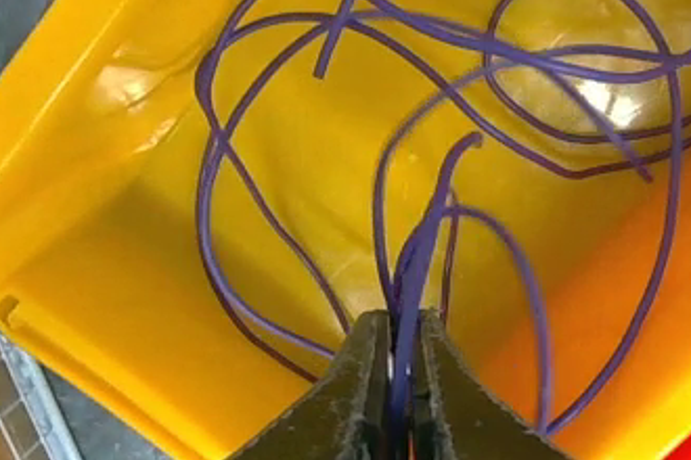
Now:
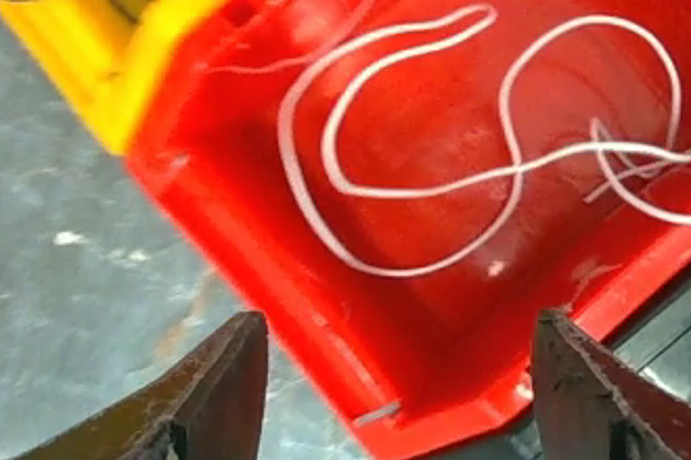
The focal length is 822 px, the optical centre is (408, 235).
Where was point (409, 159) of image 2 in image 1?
out of view
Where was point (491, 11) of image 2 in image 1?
out of view
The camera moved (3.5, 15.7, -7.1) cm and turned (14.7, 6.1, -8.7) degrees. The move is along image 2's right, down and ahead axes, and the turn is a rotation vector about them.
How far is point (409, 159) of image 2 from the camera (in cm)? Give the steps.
Match in image 1: out of view, so can't triangulate
Depth ≈ 27.0 cm
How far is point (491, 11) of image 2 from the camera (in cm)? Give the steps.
Match in image 1: out of view, so can't triangulate
Depth ≈ 26.9 cm
